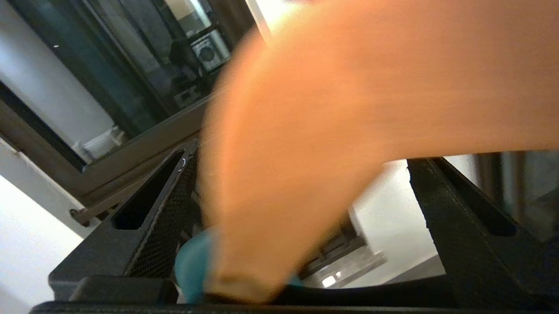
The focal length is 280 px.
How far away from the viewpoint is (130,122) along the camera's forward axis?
90.9 centimetres

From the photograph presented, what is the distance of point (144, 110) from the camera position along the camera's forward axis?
0.901m

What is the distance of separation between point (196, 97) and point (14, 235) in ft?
2.246

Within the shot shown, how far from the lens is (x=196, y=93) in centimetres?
90.5

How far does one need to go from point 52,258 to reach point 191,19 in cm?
87.3

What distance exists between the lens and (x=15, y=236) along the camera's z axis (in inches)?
33.57

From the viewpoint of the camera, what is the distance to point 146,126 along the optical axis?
3.011ft

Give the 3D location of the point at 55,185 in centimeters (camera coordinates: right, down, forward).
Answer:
(-71.4, 8.0, 89.5)

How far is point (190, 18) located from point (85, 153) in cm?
54.8

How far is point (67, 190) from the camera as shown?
2.995ft

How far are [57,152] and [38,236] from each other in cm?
26.9

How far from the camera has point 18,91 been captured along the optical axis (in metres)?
0.811

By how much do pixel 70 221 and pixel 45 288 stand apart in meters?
0.290

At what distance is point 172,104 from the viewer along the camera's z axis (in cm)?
90.2

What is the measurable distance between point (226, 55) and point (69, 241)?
30.28 inches

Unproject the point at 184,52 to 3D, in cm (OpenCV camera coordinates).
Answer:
(-28.5, -32.4, 84.9)

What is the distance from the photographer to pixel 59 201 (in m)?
0.887

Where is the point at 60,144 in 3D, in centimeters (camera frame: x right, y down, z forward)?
(-67.6, -5.0, 86.7)
